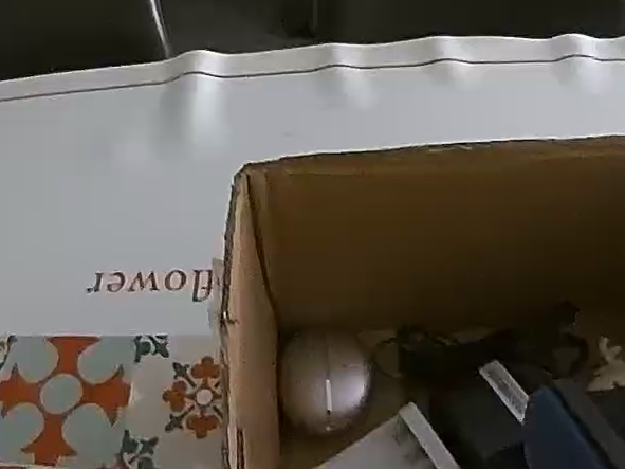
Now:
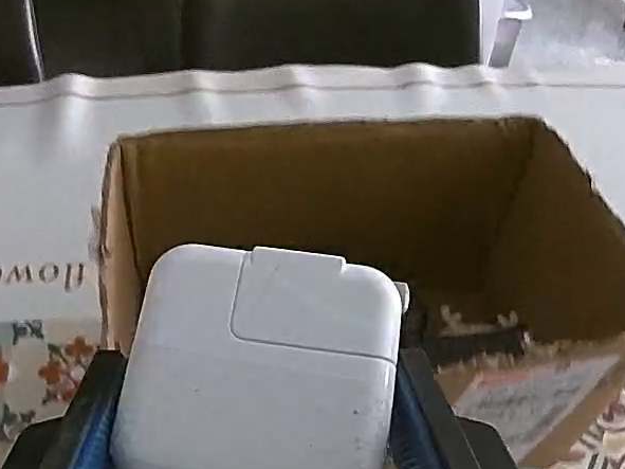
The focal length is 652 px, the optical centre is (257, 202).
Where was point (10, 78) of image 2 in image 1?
[132, 56]
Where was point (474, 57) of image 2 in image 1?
out of view
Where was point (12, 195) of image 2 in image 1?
[135, 190]
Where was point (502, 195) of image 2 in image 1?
out of view
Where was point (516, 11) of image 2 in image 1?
out of view
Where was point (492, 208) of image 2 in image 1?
out of view
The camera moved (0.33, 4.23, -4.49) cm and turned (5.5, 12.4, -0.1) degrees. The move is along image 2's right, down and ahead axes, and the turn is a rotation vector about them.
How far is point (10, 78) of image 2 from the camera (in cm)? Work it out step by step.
Same point in image 1: (132, 56)
Lens distortion: too large to triangulate
Depth by eye: about 65.8 cm
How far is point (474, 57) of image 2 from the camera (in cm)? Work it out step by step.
Same point in image 1: out of view, so can't triangulate
Depth by eye: about 81.4 cm
